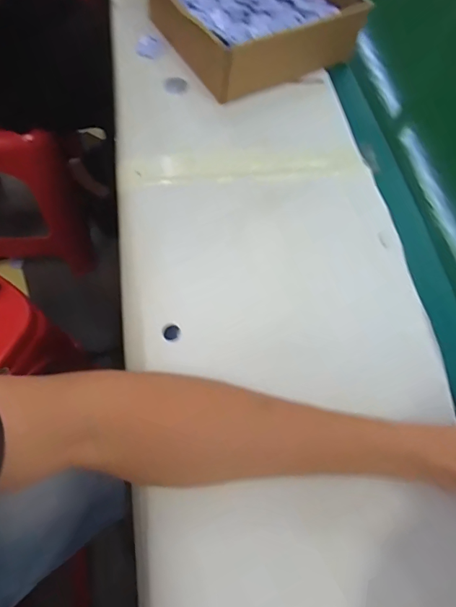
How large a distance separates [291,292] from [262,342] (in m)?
0.06

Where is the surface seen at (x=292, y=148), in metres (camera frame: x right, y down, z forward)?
(0.070, -0.171, 0.486)

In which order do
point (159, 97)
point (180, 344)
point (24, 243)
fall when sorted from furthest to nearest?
point (24, 243)
point (159, 97)
point (180, 344)

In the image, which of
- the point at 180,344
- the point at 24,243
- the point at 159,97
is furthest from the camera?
the point at 24,243

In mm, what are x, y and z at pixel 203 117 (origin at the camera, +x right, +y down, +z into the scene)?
(-28, -213, 494)

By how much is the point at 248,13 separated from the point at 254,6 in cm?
1.0

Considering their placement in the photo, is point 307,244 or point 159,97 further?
point 159,97

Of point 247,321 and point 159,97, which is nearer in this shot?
point 247,321

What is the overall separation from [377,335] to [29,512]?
399mm

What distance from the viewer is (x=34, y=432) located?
247 millimetres

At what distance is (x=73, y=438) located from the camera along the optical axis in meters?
0.26

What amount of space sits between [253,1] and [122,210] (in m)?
0.34

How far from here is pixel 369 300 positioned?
434 mm

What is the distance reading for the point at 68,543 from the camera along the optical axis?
19.12 inches

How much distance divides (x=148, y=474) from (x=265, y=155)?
1.142 ft

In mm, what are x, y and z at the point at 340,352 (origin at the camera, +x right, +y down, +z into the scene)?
(106, 46, 427)

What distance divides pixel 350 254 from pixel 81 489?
1.268 ft

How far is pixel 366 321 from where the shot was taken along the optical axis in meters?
0.43

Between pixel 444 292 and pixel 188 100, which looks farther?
pixel 188 100

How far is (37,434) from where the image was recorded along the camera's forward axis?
0.25m

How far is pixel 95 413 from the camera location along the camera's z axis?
26.2cm

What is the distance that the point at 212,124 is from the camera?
490 millimetres

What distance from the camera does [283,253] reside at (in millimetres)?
451
